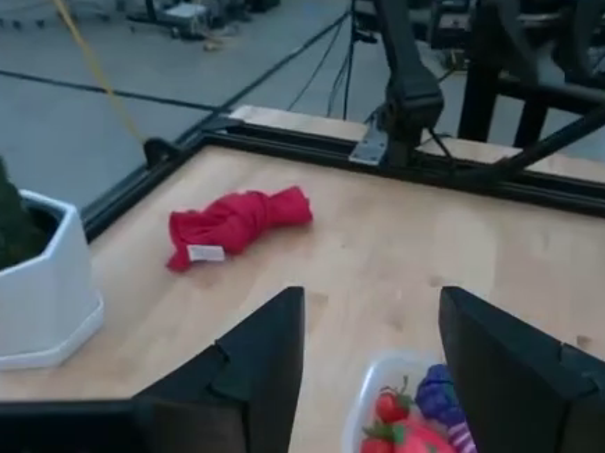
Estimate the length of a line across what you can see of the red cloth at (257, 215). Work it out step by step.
True size ≈ 19.4 cm
Edges: (174, 243), (308, 199)
Size in the image = sqrt((308 - 174)^2 + (243 - 199)^2) = 141 px
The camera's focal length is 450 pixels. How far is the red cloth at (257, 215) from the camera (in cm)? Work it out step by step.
Distance = focal length * true size / size in the image = 450 * 19.4 / 141 = 61.9 cm
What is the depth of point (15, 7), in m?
4.428
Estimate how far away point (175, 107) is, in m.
3.123
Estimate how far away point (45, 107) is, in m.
3.201
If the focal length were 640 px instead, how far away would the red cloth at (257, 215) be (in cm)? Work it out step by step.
Distance = focal length * true size / size in the image = 640 * 19.4 / 141 = 88.1 cm
